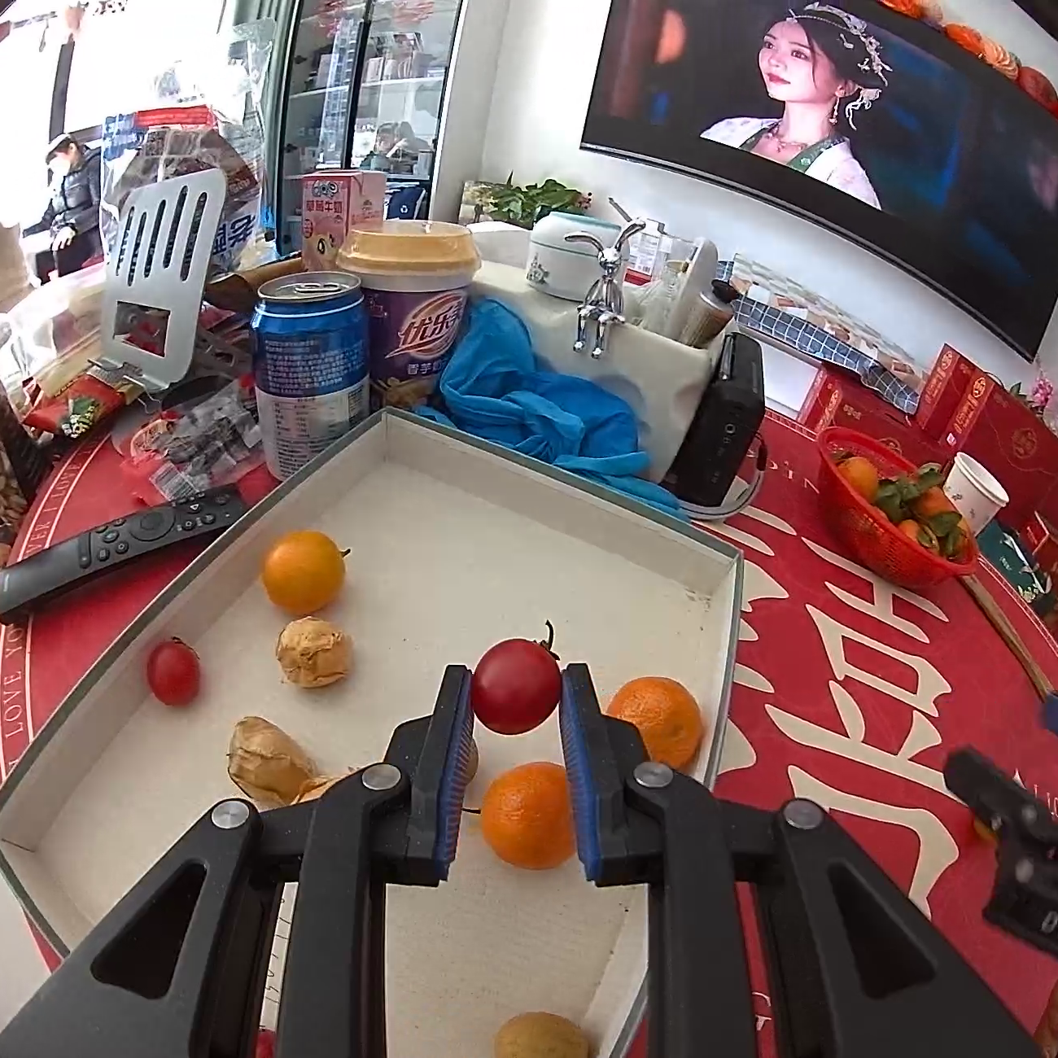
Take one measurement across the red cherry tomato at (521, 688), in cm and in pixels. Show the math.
True span ≈ 2.2 cm
Edges: (501, 641), (538, 726)
Span in pixels = √((538 - 501)² + (726 - 641)²) = 93 px
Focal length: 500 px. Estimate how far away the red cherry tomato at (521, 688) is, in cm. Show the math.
Distance = focal length × true span / span in pixels = 500 × 2.2 / 93 = 11.8 cm
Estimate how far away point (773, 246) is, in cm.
132.9
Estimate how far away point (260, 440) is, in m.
0.274
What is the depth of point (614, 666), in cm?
20.9
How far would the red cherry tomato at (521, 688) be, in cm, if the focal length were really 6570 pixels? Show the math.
Distance = focal length × true span / span in pixels = 6570 × 2.2 / 93 = 155.4 cm
